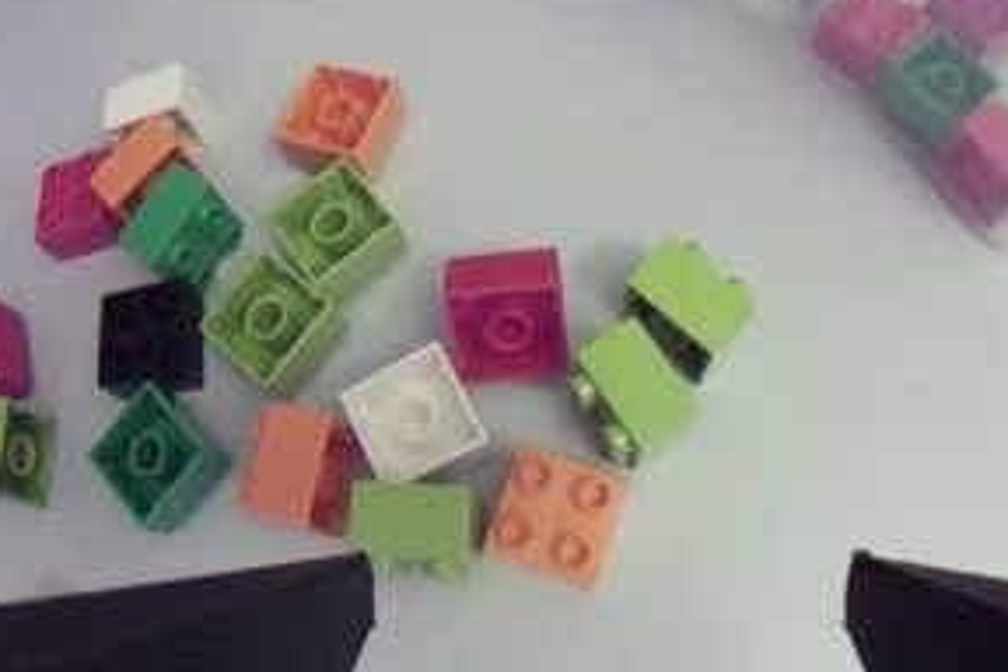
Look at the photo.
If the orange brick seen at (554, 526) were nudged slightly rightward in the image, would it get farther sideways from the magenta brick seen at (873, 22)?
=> no
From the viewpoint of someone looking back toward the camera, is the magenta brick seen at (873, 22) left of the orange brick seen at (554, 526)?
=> yes
